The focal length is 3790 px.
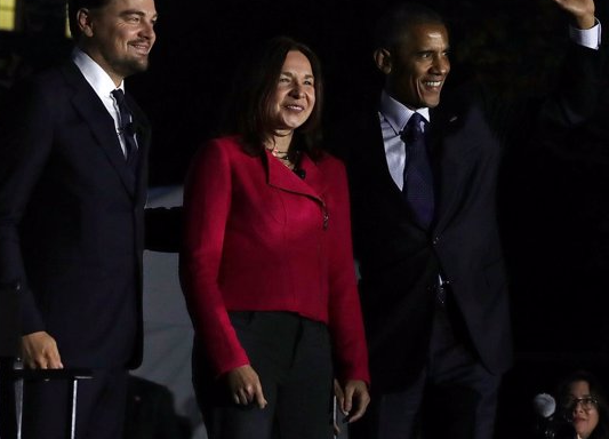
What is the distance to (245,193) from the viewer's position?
471 inches

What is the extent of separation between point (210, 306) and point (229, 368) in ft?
0.81

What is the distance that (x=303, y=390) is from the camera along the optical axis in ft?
38.3

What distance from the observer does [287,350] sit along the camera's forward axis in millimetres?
11714

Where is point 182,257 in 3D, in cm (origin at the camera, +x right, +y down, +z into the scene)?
(-38, 12, 1192)

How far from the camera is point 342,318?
12.2 m

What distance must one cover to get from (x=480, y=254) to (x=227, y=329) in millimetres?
1656

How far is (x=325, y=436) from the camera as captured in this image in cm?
1172

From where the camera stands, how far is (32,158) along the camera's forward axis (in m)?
11.8

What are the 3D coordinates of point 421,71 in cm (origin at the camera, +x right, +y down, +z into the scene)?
(41, -52, 1331)

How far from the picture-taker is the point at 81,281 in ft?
39.0

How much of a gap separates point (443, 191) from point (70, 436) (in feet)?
6.66

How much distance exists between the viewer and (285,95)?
12185 mm

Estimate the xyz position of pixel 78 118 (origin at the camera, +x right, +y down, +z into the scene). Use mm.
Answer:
(-716, -320, 12003)

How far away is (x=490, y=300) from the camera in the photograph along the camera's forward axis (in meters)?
12.8

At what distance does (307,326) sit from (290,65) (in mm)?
956

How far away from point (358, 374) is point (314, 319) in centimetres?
35

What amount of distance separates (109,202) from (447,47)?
203cm
